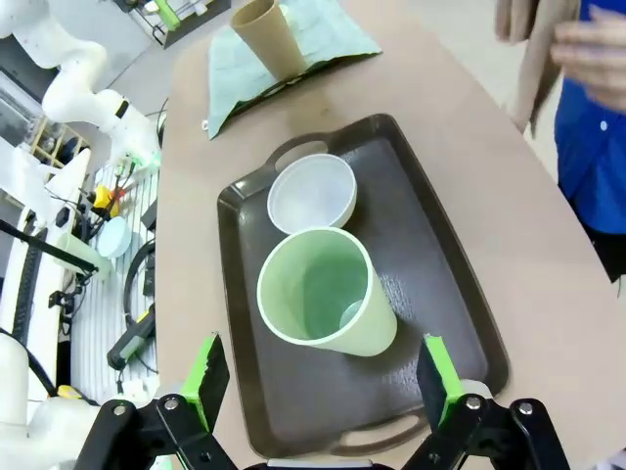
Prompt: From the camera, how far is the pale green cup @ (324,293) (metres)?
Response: 0.344 metres or so.

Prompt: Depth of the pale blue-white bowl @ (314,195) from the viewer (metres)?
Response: Somewhere near 0.468 metres.

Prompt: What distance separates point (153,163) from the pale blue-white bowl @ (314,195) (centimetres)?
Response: Roughly 69.4 centimetres.

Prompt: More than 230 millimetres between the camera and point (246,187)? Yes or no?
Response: yes

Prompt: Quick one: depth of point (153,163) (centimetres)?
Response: The camera is 94.5 centimetres from point (153,163).

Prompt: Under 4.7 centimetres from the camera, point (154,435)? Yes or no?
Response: no

